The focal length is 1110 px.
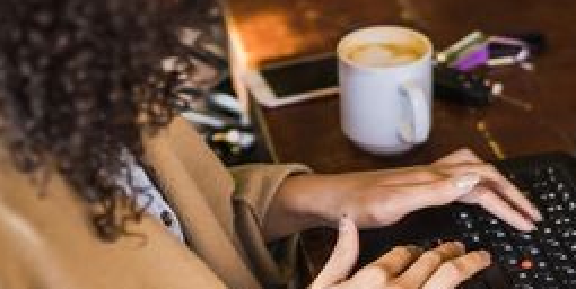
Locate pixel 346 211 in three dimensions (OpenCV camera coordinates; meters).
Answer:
(0.05, 0.06, 1.02)

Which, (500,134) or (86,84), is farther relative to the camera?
(500,134)

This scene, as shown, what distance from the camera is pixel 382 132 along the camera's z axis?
1.14 meters

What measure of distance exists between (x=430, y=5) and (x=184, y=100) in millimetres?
689

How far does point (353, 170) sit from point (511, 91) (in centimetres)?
23

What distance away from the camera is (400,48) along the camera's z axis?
1.18 metres

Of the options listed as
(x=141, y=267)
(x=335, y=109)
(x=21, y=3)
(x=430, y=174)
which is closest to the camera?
(x=21, y=3)

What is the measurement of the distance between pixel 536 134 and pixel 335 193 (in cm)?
26

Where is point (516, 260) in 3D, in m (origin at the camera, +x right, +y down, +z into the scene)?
(0.19, 0.10, 0.94)

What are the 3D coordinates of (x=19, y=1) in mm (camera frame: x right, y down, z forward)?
(-156, -83, 672)

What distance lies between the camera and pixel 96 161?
73cm

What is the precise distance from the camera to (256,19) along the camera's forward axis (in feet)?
4.80

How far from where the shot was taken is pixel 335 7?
147 cm

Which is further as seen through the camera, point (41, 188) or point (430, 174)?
point (430, 174)

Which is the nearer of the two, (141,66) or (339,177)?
(141,66)

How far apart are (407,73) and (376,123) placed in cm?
6

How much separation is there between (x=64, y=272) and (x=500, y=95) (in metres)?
0.64

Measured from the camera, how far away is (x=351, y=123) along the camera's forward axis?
3.79 ft

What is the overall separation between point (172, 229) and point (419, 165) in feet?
0.97

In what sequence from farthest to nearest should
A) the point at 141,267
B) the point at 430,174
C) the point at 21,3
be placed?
the point at 430,174, the point at 141,267, the point at 21,3

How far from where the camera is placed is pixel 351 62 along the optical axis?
113cm

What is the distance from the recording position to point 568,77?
126 cm

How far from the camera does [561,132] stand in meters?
1.16
